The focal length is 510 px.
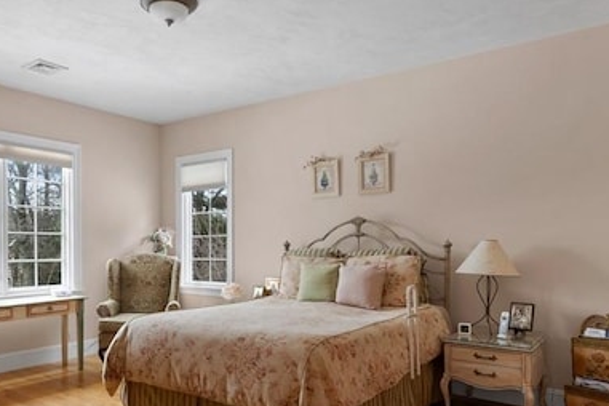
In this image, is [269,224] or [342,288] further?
[269,224]

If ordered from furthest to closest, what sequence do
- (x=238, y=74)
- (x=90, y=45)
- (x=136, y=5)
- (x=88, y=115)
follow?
(x=88, y=115) > (x=238, y=74) > (x=90, y=45) > (x=136, y=5)

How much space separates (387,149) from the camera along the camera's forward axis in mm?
4505

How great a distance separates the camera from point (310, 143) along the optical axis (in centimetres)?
492

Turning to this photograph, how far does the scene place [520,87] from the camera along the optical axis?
3995 mm

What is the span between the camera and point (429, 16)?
3499mm

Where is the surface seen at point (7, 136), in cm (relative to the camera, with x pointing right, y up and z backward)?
(-274, 62, -443)

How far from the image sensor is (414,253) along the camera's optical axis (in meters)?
4.13

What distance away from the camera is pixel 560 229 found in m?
3.78

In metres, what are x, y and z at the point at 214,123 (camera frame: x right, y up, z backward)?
(-1.00, 0.86, -5.59)

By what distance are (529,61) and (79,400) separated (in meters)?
4.14

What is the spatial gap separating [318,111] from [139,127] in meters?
2.21

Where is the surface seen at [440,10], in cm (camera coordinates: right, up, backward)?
(81, 117, -341)

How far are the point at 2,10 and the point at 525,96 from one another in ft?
11.7

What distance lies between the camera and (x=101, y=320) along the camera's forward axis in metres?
4.44

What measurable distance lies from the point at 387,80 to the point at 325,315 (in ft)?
7.32

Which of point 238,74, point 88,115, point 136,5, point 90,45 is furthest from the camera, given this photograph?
point 88,115

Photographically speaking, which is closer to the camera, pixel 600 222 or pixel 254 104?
pixel 600 222

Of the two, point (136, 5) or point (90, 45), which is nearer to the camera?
point (136, 5)

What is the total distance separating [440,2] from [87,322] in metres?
4.31

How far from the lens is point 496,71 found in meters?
4.09

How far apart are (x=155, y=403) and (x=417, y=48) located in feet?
10.2

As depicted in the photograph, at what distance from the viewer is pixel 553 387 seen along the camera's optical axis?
3.72 meters
